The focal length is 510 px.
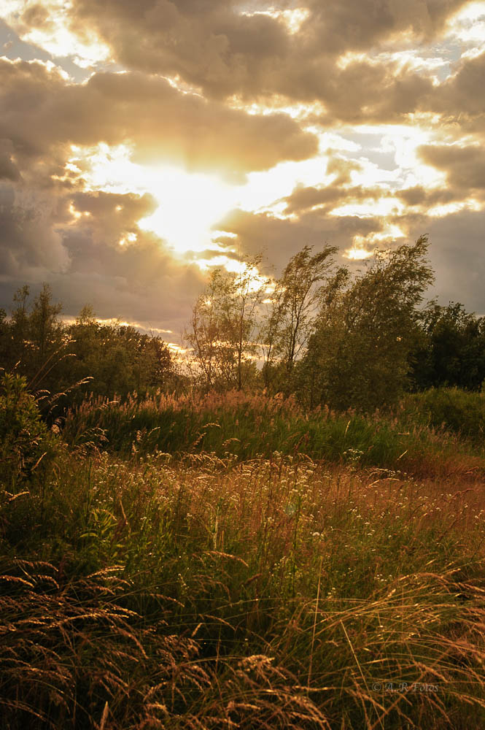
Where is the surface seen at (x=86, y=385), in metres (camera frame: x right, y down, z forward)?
(-7.09, 0.94, 23.19)

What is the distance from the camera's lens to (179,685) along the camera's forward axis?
2.51 meters

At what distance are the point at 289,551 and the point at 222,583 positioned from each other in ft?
2.11

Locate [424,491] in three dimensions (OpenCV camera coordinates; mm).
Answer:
(2537, 1761, 7098)

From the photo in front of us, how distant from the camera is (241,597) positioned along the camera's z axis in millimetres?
3039

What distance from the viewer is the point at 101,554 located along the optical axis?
3.23 m

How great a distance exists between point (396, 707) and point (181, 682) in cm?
100

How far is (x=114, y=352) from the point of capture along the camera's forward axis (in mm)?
24375

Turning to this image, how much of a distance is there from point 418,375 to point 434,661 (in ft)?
109

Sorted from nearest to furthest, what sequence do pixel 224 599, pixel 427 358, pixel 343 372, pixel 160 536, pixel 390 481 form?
pixel 224 599 < pixel 160 536 < pixel 390 481 < pixel 343 372 < pixel 427 358

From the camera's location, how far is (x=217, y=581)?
288cm

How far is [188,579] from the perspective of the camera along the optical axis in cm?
311

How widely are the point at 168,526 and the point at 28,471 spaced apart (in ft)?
4.97

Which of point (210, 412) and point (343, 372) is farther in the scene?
point (343, 372)

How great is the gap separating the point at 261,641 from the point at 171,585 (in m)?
0.64

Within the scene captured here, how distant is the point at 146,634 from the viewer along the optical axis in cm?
266

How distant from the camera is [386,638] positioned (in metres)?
2.87

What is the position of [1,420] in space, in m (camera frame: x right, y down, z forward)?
(-2.01, 0.46, 4.25)

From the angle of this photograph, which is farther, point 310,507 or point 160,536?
point 310,507

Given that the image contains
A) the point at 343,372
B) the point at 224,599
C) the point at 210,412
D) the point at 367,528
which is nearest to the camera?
the point at 224,599

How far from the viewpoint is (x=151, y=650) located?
2.67 metres

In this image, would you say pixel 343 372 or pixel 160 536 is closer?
pixel 160 536

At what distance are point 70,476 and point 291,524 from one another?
2.17 metres
